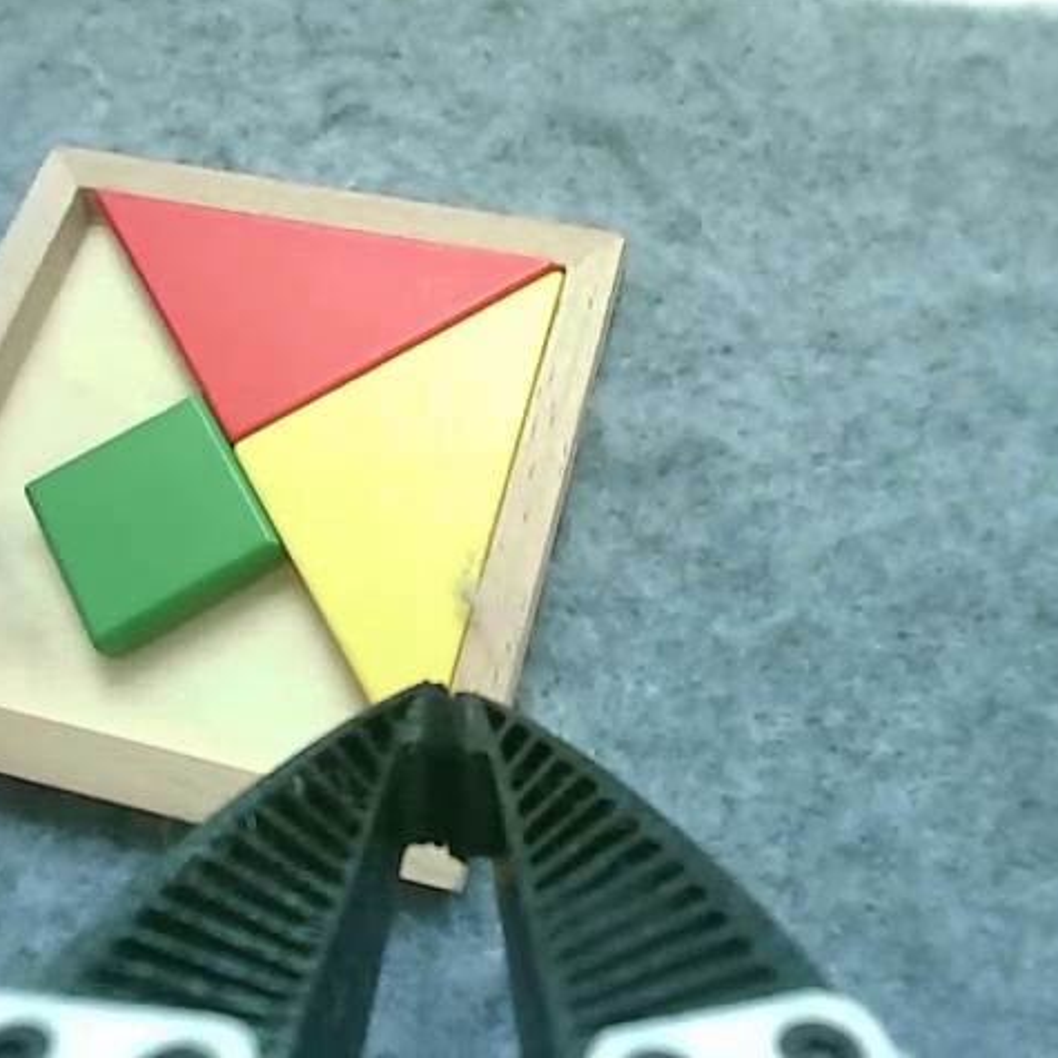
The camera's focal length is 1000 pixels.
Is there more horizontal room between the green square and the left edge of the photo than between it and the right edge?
no
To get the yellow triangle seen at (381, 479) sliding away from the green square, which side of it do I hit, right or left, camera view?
left
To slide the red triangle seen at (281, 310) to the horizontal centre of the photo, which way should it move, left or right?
right
